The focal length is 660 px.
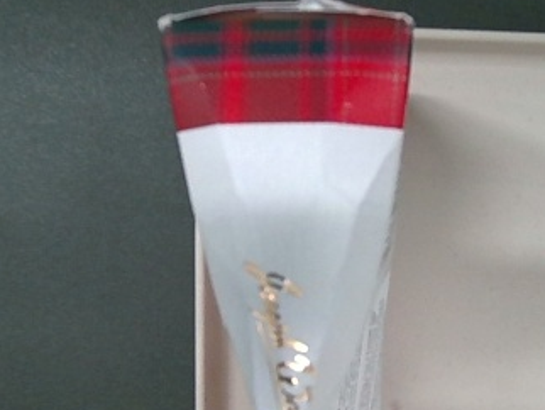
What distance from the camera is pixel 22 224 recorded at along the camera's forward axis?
23.9 cm

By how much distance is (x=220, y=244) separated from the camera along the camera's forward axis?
121 mm

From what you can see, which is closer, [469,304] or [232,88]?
[232,88]

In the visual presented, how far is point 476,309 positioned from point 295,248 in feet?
0.441

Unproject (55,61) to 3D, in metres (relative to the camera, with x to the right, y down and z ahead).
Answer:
(-0.073, -0.048, 0.238)

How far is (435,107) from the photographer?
0.754 feet

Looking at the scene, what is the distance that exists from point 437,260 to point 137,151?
0.111 metres

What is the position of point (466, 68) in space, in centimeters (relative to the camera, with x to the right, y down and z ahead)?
(6.8, -4.8, 22.8)

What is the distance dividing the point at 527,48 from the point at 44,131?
0.169m

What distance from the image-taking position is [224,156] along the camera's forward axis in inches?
4.75

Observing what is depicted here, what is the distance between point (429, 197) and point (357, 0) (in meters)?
0.073

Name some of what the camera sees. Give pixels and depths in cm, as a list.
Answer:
- box (290,229): 11.7 cm

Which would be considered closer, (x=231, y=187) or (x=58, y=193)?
(x=231, y=187)

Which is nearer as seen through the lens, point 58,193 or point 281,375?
point 281,375

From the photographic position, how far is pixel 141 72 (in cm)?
23.6

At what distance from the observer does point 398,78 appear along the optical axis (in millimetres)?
124

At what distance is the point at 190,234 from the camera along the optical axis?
0.776ft

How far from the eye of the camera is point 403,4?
0.230 metres
